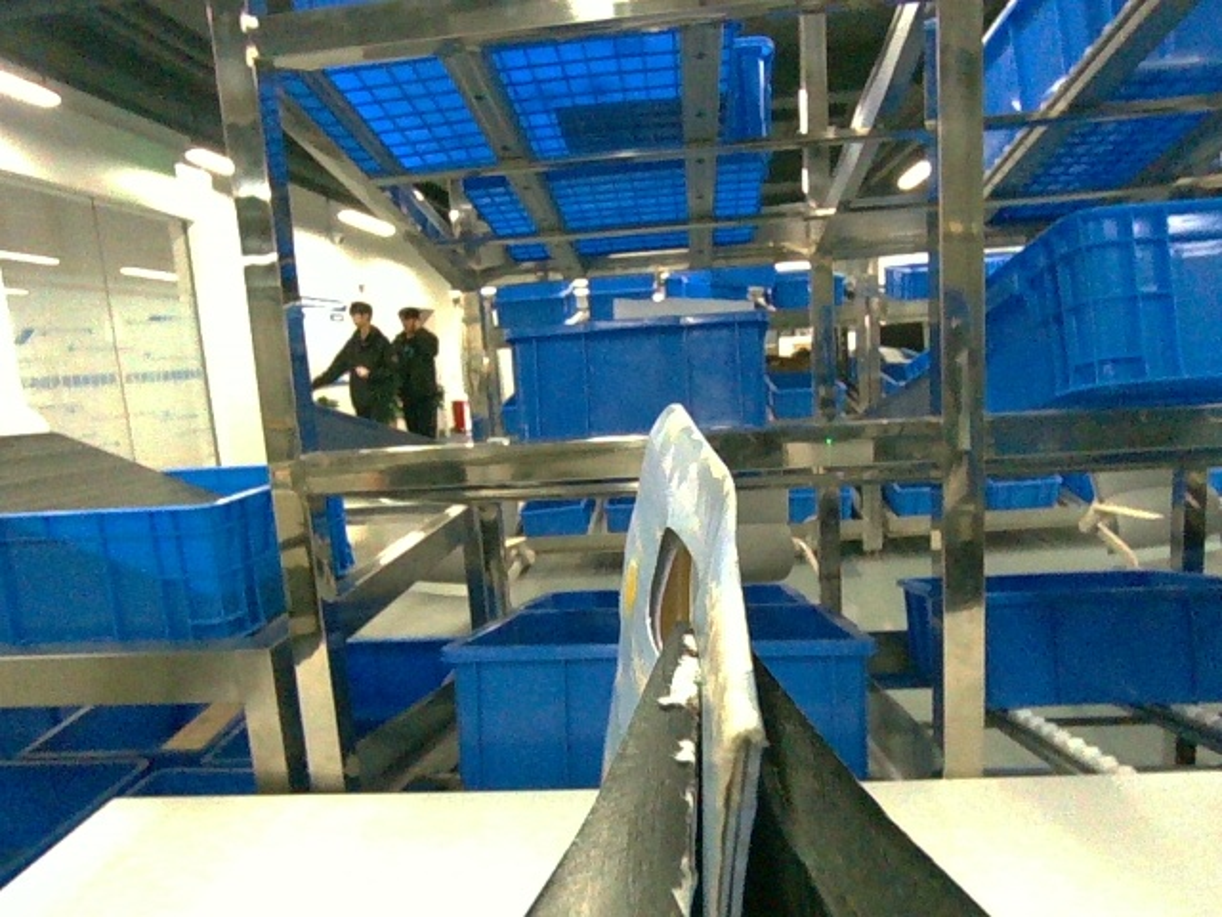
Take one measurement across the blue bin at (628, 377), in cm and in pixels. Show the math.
True size ≈ 33.1 cm
Opposite edges: (516, 386), (763, 367)
Size in the image = √((763 - 516)² + (386 - 367)²) = 248 px
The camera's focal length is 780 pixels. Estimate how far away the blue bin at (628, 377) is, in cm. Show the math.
Distance = focal length · true size / size in the image = 780 · 33.1 / 248 = 104.1 cm
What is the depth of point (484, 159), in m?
1.037
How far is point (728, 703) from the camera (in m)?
0.079
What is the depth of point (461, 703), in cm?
87.8
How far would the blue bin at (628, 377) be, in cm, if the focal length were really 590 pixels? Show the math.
Distance = focal length · true size / size in the image = 590 · 33.1 / 248 = 78.7 cm
